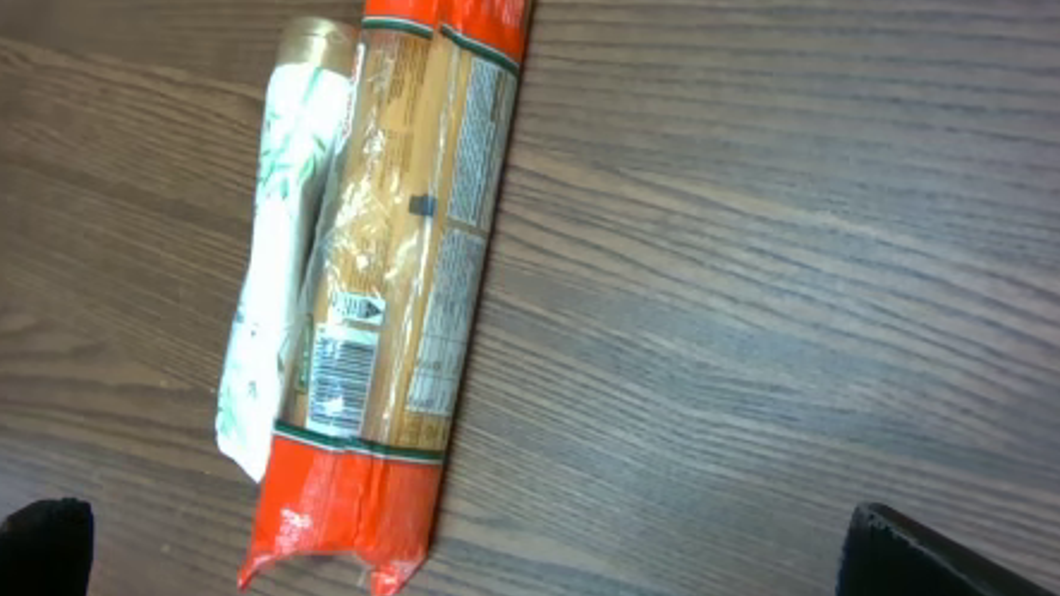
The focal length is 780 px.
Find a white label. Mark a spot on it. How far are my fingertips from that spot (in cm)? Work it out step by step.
Where the fingertips would meet: at (457, 545), depth ≈ 9.5 cm
White label: at (453, 295), depth ≈ 34.4 cm
Forward = object depth - fingertip depth = 34.4 - 9.5 = 24.9 cm
Right of the fingertips ≈ -0.2 cm
Down from the fingertips ≈ -1.9 cm
Total distance = √(forward² + right² + down²) = √(24.9² + (-0.2)² + (-1.9)²) = 25.0 cm
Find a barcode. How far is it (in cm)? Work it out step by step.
Position in the image: (340, 345)
Edge pixels: (329, 435), (349, 329)
Apparent size = √((349 - 329)² + (435 - 329)²) = 108 px
Physical size ≈ 4.4 cm
Depth = focal length · physical size / apparent size = 780 · 4.4 / 108 = 31.8 cm
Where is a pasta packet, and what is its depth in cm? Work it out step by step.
Position in the image: (400, 250)
Edge pixels: (316, 241), (478, 271)
Apparent size = √((478 - 316)² + (271 - 241)²) = 165 px
Physical size ≈ 7.3 cm
Depth = focal length · physical size / apparent size = 780 · 7.3 / 165 = 34.5 cm
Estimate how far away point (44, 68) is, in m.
0.50
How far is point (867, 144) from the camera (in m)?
0.32
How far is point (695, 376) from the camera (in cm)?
32.4
